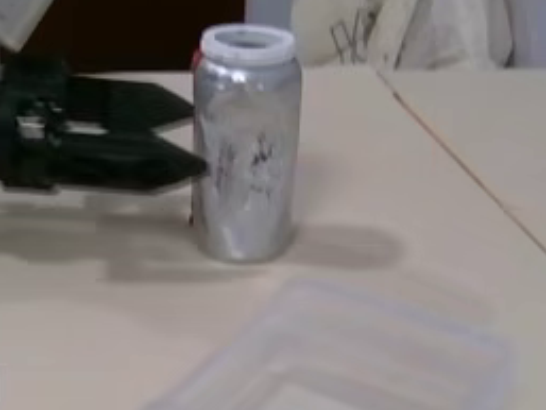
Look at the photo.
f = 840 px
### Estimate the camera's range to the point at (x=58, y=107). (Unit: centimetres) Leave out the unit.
38.9

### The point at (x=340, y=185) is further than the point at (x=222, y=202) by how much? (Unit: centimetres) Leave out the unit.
10.8

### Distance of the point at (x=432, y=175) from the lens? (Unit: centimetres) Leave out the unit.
56.0

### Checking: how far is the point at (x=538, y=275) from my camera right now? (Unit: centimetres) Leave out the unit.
44.8

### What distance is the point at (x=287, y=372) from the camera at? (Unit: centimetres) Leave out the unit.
34.6

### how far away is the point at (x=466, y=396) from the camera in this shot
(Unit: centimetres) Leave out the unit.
34.1

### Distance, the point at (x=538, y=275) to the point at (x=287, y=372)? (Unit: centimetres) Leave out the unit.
17.0

